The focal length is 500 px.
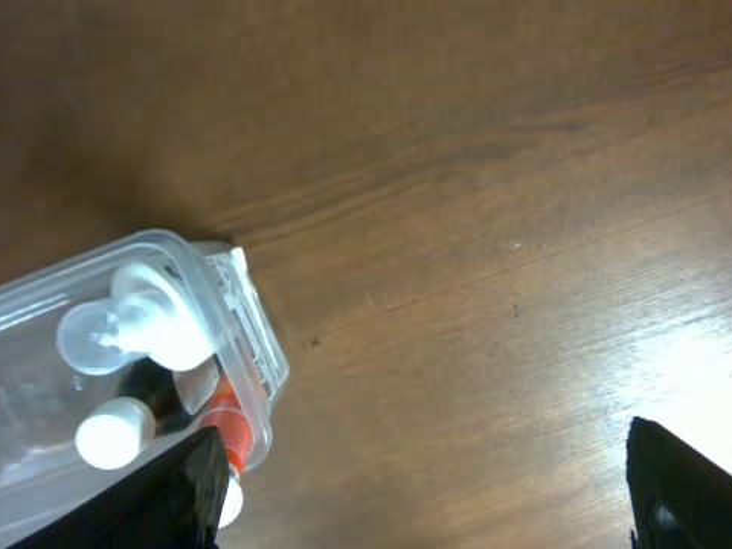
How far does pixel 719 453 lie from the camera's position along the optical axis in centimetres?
33.7

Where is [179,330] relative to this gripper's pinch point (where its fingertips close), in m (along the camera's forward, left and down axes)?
(0.157, 0.099, -0.007)

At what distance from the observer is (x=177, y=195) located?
1.143 feet

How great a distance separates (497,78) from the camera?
12.51 inches

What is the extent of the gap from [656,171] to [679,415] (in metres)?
0.175

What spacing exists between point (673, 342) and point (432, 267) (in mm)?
178

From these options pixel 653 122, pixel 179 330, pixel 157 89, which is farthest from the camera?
pixel 157 89

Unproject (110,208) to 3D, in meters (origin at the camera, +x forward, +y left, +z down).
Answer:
(0.354, 0.174, -0.046)

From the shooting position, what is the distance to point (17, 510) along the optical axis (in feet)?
1.289

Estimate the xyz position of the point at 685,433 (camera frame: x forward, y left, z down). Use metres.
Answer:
(0.337, -0.231, 0.115)

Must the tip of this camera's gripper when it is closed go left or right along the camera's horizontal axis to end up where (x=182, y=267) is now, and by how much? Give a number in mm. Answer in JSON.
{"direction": "left", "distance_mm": 97}

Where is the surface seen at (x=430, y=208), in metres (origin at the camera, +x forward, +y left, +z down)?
(0.333, -0.044, -0.045)

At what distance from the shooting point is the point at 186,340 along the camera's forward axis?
10.04 inches

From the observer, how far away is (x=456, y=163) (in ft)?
1.074

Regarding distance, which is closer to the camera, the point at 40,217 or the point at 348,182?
the point at 348,182

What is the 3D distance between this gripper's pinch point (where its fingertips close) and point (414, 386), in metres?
0.262

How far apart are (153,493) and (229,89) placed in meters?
0.311

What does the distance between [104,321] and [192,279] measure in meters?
0.047

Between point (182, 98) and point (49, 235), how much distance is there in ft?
0.441

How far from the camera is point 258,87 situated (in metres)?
0.334

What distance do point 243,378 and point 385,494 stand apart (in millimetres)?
169

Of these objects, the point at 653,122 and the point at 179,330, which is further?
the point at 653,122

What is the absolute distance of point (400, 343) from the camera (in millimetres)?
348

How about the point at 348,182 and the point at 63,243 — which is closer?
the point at 348,182

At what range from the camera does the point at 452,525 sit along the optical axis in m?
0.364

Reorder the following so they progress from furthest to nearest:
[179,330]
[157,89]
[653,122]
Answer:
[157,89], [653,122], [179,330]

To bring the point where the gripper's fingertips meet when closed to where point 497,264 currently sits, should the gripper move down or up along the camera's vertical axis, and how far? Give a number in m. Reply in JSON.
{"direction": "up", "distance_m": 0.041}
